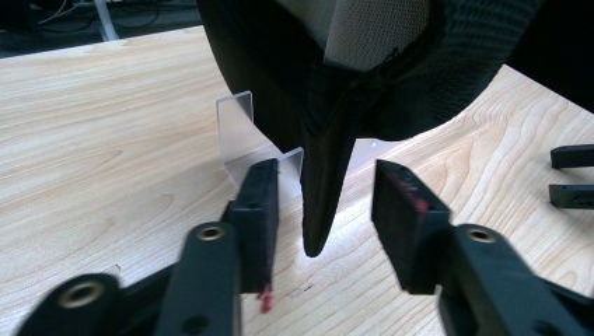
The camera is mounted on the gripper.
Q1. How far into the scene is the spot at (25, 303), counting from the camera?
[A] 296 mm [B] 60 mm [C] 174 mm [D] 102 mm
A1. C

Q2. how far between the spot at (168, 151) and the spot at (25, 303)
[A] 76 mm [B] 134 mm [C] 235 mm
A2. B

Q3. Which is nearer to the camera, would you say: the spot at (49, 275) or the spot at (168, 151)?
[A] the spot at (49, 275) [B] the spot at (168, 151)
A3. A

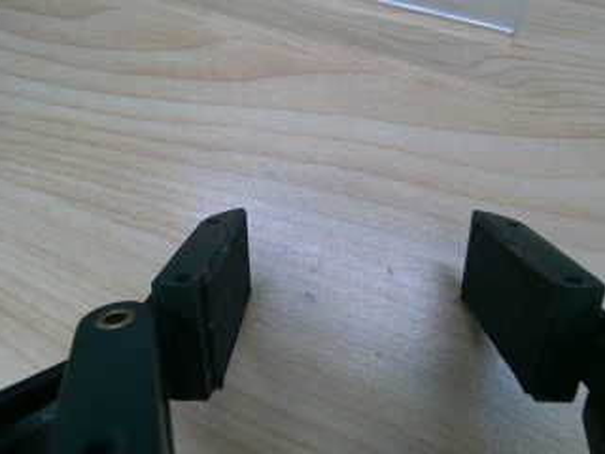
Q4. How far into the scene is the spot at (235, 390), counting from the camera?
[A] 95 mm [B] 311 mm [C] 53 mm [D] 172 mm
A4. A

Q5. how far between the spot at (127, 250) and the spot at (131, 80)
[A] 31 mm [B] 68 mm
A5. B

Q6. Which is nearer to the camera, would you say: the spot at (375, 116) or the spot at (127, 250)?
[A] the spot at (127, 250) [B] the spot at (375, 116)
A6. A

